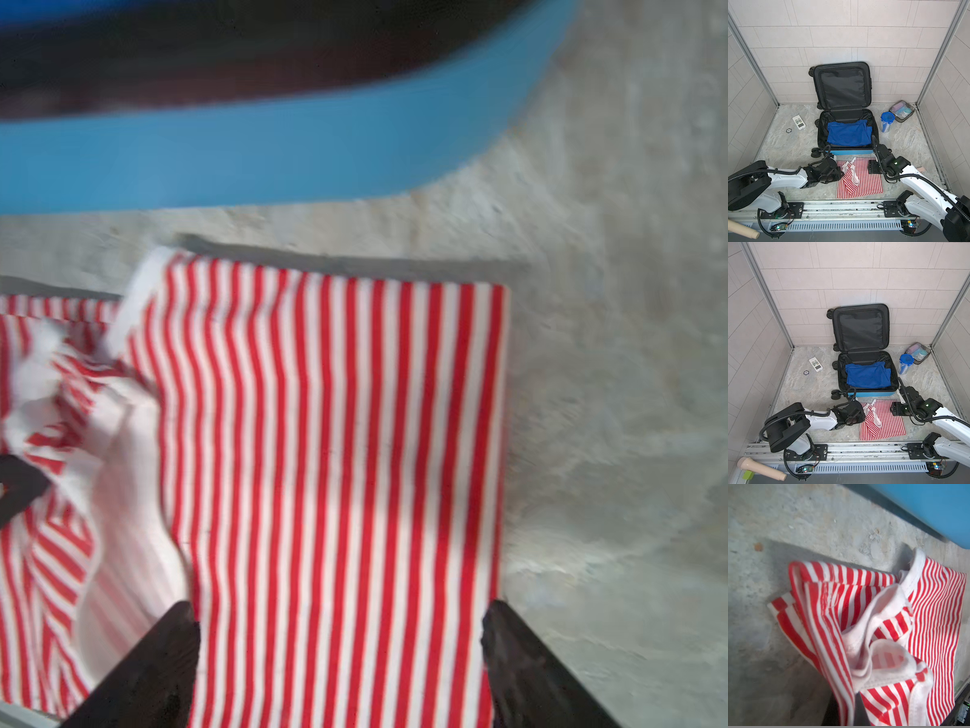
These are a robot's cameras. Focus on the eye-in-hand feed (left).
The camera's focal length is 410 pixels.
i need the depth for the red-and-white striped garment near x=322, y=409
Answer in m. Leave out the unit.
0.159

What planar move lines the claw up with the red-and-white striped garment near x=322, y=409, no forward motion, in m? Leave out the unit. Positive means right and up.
[-0.001, 0.009]

